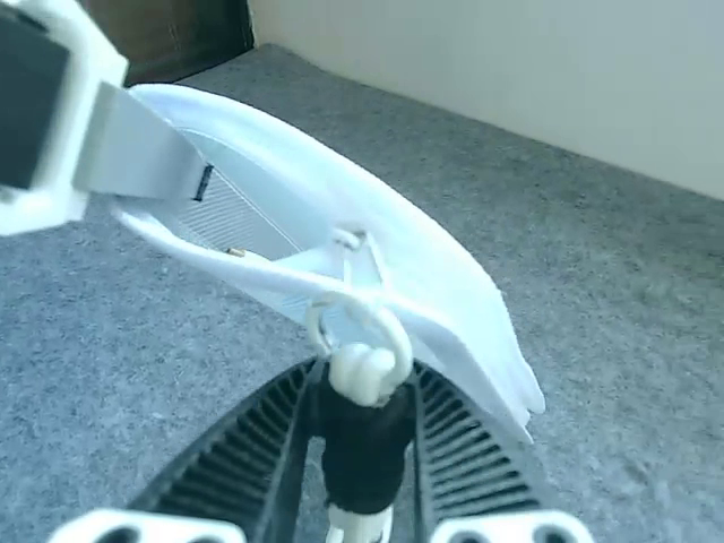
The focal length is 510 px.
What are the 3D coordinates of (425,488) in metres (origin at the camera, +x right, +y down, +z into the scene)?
(0.008, 0.036, 0.084)

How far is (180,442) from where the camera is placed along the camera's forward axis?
11.12 inches

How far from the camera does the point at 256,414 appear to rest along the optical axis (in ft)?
0.348

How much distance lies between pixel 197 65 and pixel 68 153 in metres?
0.680

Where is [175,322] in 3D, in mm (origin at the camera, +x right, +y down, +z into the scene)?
(-135, 34, 347)

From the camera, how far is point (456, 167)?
457 millimetres

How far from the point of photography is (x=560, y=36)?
0.429m

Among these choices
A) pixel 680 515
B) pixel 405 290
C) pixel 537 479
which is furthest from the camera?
pixel 680 515

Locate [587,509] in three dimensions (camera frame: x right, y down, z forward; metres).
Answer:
(0.101, 0.113, 0.243)

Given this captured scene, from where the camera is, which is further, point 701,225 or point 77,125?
point 701,225

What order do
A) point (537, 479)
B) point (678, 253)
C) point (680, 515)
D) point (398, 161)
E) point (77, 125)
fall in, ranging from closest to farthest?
point (537, 479), point (77, 125), point (680, 515), point (678, 253), point (398, 161)

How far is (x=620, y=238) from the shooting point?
37.7 centimetres

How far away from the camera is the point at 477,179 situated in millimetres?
442

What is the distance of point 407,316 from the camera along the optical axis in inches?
4.89

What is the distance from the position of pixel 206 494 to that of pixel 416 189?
0.376m

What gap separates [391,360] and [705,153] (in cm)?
39.5

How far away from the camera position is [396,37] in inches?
21.69

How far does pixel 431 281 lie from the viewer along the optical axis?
0.426 feet

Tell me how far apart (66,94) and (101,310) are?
0.295m

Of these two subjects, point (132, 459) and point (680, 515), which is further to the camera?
point (132, 459)

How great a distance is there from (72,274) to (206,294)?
0.373 feet

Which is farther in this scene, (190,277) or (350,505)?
(190,277)

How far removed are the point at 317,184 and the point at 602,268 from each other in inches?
11.24
